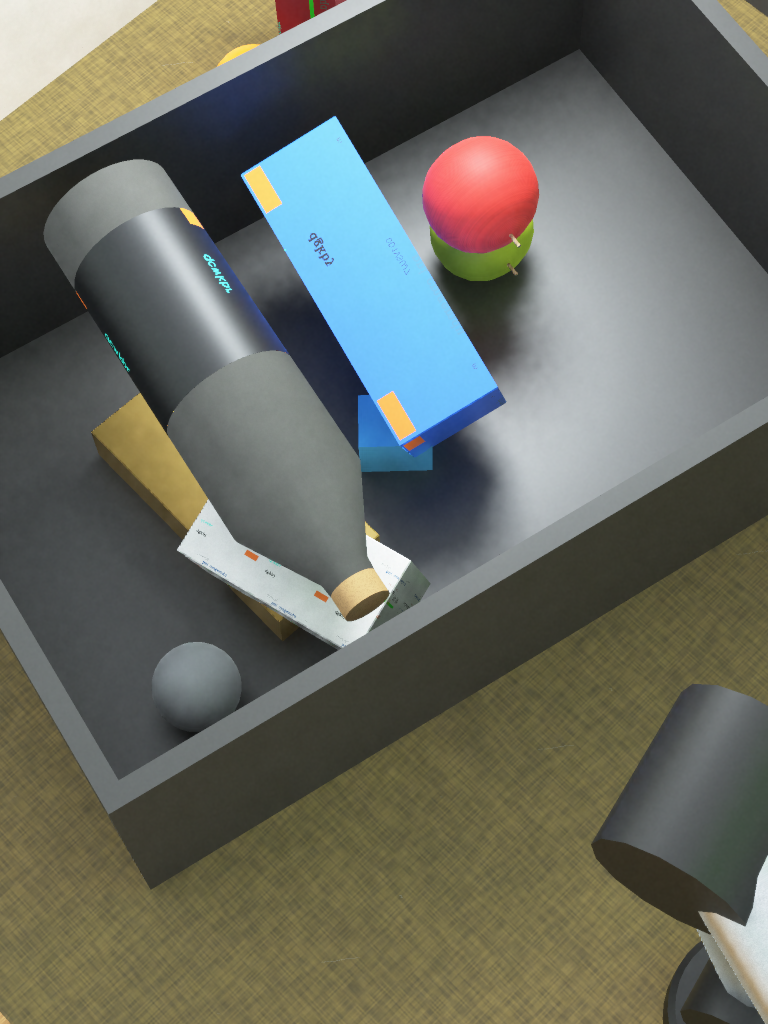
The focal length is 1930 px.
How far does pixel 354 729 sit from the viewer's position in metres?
1.165

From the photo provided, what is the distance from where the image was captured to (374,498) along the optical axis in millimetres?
1302

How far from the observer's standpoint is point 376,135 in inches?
54.89

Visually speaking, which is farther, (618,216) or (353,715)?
(618,216)

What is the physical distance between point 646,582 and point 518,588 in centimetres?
16.7

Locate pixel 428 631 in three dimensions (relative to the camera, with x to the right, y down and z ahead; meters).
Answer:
(0.025, 0.068, 1.095)

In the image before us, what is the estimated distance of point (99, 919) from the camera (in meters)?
1.190

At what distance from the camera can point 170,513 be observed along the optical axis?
126.4 cm

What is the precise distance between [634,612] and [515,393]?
0.585 ft

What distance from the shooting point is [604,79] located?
144.2 cm

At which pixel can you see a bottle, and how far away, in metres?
(217, 377), 1.118 metres

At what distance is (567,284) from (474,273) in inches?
3.02

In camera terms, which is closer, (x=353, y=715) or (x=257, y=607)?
(x=353, y=715)

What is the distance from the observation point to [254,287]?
4.507 ft

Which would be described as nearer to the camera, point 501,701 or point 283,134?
point 501,701

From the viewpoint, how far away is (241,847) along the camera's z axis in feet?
3.958

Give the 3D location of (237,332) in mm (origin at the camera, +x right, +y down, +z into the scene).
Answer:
(-86, -105, 1132)

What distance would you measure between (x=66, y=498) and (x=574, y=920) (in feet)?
1.443
